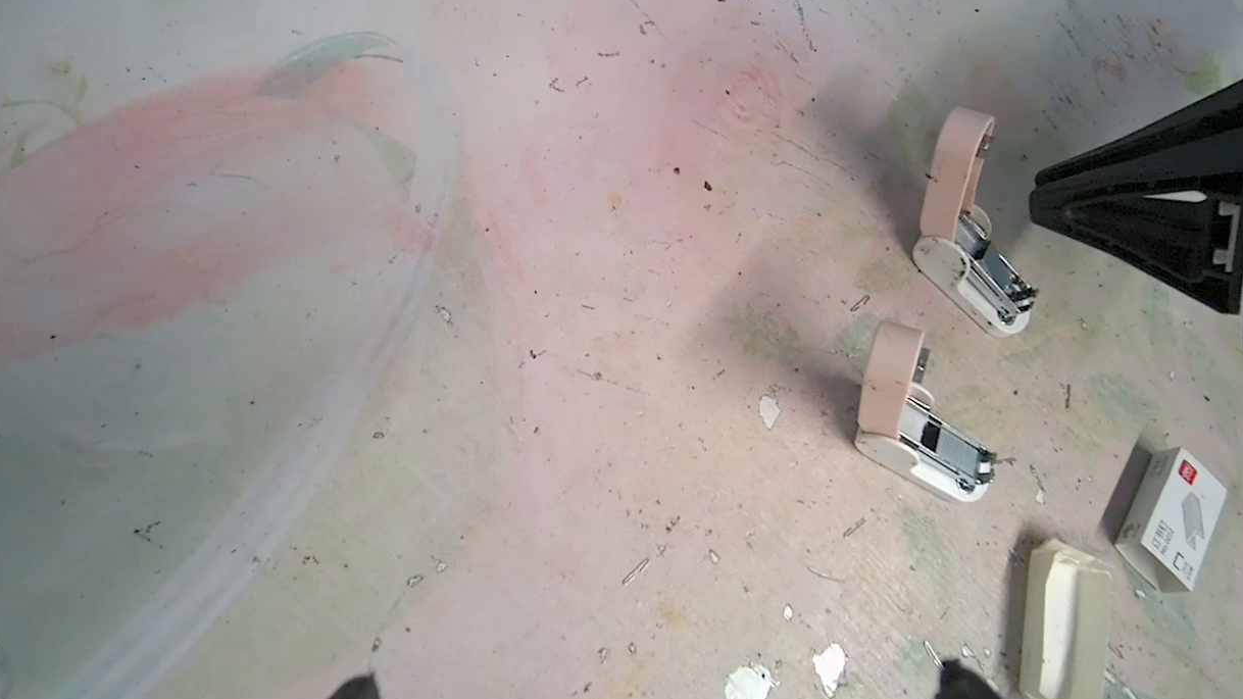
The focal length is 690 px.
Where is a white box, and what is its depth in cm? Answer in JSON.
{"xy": [1166, 532], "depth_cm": 31.4}
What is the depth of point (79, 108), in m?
0.25
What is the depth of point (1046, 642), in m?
0.29
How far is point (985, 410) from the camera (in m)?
0.33
